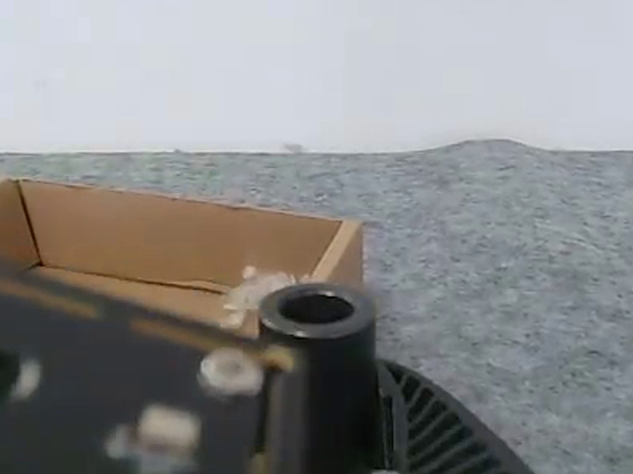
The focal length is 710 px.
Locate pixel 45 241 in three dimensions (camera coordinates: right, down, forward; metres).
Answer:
(-0.112, 0.002, 0.305)

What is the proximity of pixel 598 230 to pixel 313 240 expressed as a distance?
0.493 ft

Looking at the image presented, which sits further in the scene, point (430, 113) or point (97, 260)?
point (430, 113)

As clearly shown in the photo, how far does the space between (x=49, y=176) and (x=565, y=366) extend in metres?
0.295

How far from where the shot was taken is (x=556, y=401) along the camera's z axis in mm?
226

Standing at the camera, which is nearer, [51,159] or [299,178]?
[299,178]

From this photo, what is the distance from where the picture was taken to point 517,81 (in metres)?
0.411

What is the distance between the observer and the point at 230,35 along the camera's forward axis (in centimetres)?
40.8

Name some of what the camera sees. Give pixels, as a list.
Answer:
- black sleeve (322, 379)

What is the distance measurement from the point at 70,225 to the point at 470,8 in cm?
24.3

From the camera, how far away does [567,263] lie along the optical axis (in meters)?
0.302

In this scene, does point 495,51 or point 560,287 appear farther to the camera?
point 495,51

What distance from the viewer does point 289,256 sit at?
0.268 m

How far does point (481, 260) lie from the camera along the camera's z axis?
1.005 ft

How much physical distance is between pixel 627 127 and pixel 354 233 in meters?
0.257

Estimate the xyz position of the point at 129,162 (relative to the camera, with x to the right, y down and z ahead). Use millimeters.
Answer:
(-109, -44, 424)

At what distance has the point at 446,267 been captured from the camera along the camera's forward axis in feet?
0.998

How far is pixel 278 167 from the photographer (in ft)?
1.354
